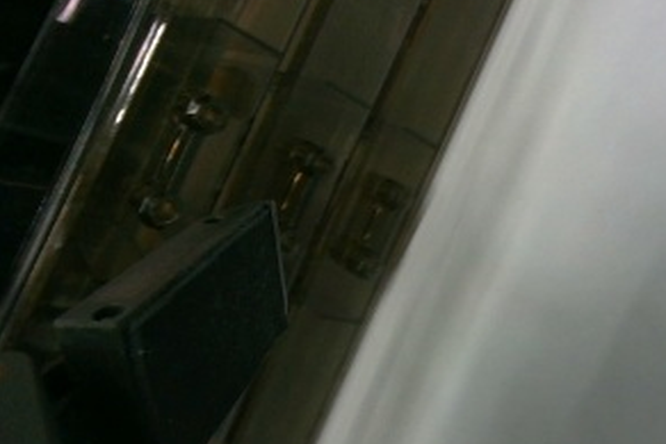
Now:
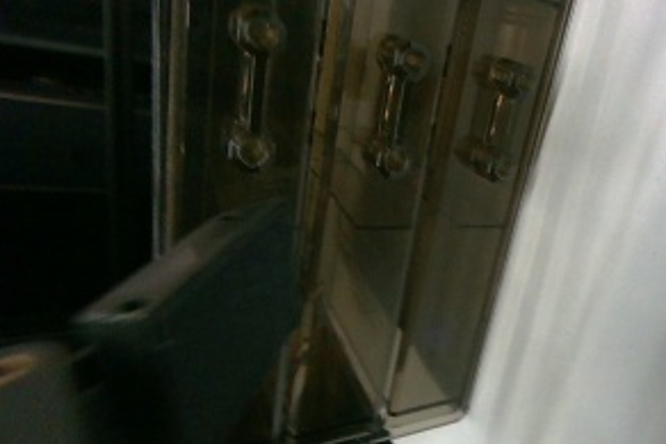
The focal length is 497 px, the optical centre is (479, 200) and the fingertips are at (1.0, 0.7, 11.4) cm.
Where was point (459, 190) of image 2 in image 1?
[326, 285]
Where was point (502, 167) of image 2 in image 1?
[372, 266]
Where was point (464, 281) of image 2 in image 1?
[311, 371]
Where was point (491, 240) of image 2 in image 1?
[344, 334]
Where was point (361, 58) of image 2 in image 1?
[274, 156]
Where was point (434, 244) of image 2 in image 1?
[291, 333]
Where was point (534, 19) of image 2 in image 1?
[416, 153]
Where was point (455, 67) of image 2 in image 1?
[347, 179]
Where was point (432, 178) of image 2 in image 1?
[306, 270]
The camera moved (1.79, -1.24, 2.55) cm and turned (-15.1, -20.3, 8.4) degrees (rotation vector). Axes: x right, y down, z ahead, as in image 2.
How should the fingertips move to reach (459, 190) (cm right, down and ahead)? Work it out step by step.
In image 1: (326, 285)
Lens distortion: small
Without the rotation = (326, 285) rotated by (15.1, 20.3, -8.4) degrees = (512, 159)
Disparity in x = 512 - 459 = 53 px
Pixels from centre = 512 - 479 = 33 px
Depth = (focal length * move right - pixels from centre * move ahead) / disparity = (497 * 1.79 - 33 * 2.55) / 53 = (889.63 - 84.15) / 53 = 805.48 / 53 = 15.2 cm
Right of the camera = (x - centre x) * depth / focal length = (459 - 479) * 15.2 / 497 = -0.6 cm
Down from the camera = (y - centre y) * depth / focal length = (190 - 200) * 15.2 / 497 = -0.3 cm
Offset = (right, down, depth) - fingertips = (-0.6, -0.3, 15.2) - (1.0, 0.7, 11.4) = (-1.6, -1.0, 3.8) cm
Between the fingers? no
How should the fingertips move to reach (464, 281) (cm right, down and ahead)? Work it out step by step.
In image 1: (311, 371)
Lens distortion: small
Without the rotation = (311, 371) rotated by (15.1, 20.3, -8.4) degrees = (512, 237)
Disparity in x = 512 - 464 = 48 px
Pixels from centre = 512 - 479 = 33 px
Depth = (focal length * move right - pixels from centre * move ahead) / disparity = (497 * 1.79 - 33 * 2.55) / 48 = (889.63 - 84.15) / 48 = 805.48 / 48 = 16.8 cm
Right of the camera = (x - centre x) * depth / focal length = (464 - 479) * 16.8 / 497 = -0.5 cm
Down from the camera = (y - centre y) * depth / focal length = (281 - 200) * 16.8 / 497 = 2.7 cm
Offset = (right, down, depth) - fingertips = (-0.5, 2.7, 16.8) - (1.0, 0.7, 11.4) = (-1.5, 2.0, 5.4) cm
Between the fingers? no
